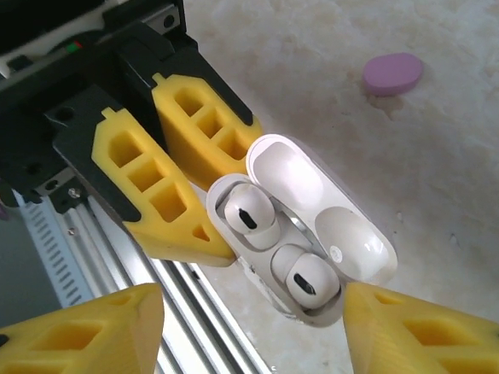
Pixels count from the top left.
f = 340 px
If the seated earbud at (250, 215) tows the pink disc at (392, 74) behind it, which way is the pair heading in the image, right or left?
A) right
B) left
B)
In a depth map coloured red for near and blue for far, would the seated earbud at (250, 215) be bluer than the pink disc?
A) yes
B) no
B)
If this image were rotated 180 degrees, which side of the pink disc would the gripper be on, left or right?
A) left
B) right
B)
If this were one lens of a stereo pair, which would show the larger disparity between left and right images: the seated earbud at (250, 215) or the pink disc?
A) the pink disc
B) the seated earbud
B)
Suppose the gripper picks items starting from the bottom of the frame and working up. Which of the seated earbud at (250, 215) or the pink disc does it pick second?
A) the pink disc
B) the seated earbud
A)
